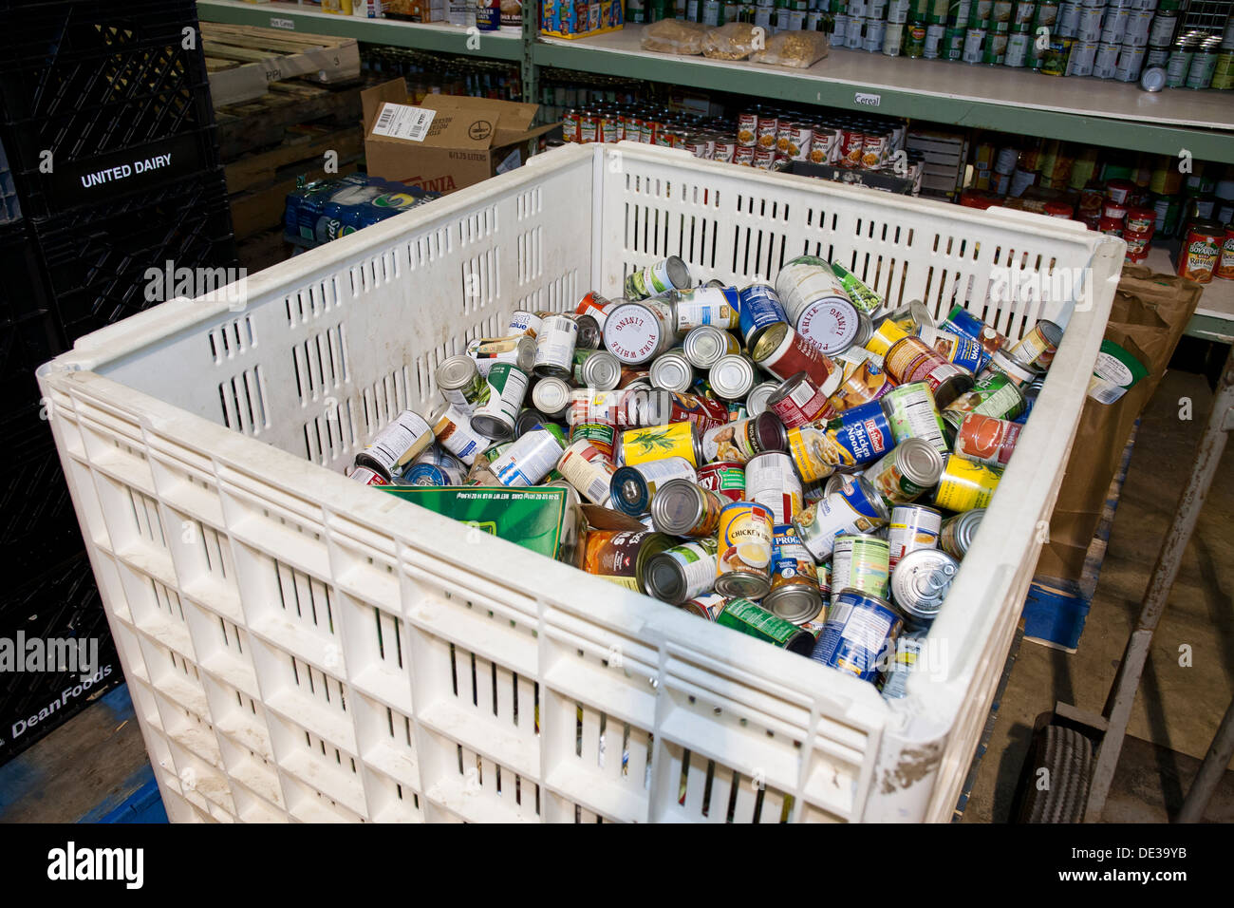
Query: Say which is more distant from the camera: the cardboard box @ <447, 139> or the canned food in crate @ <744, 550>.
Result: the cardboard box
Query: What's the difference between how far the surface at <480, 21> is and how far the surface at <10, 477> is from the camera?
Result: approx. 1.51 meters
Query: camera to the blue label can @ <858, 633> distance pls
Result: approx. 1.35 meters
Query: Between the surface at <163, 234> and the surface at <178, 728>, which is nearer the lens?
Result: the surface at <178, 728>
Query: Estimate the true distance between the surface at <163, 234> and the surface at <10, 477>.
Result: approx. 0.40 meters
